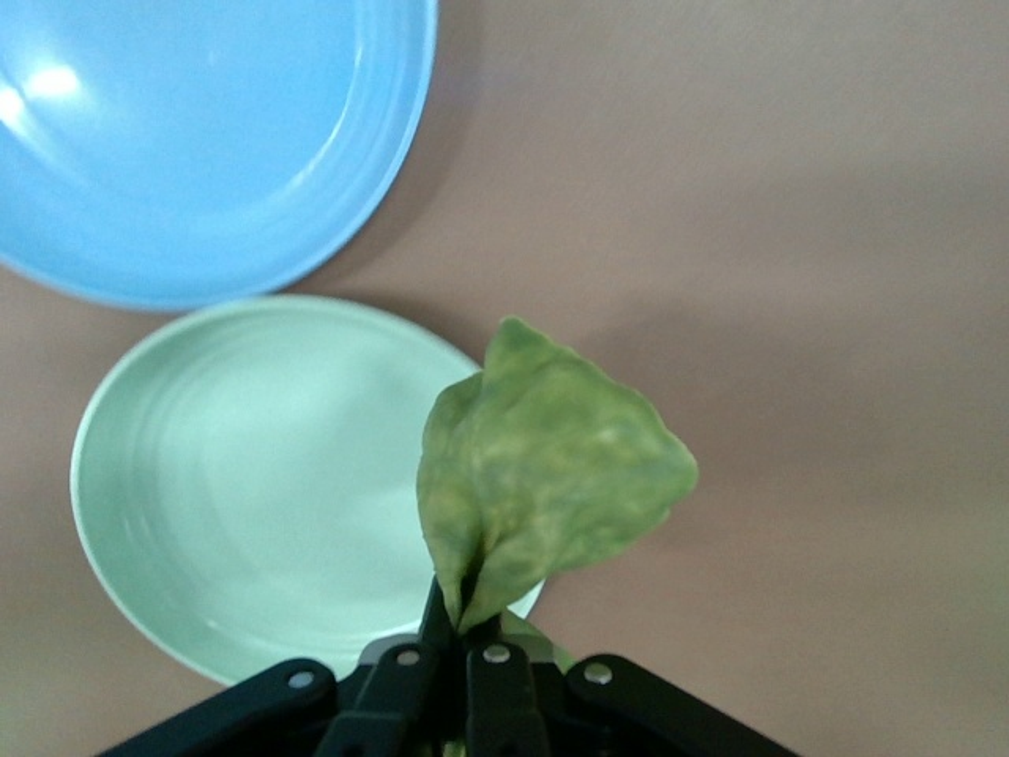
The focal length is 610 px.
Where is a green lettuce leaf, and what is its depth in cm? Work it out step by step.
Pixel: (552, 466)
Edge pixels: (428, 546), (625, 386)
Apparent size = √((625 - 428)² + (546 - 386)²) = 254 px
True size ≈ 6.2 cm
Distance from the camera = focal length · true size / apparent size = 610 · 6.2 / 254 = 14.9 cm
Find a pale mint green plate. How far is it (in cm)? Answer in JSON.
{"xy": [246, 448], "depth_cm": 26.6}
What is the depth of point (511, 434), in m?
0.146
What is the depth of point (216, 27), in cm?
21.1
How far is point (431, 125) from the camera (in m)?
0.223
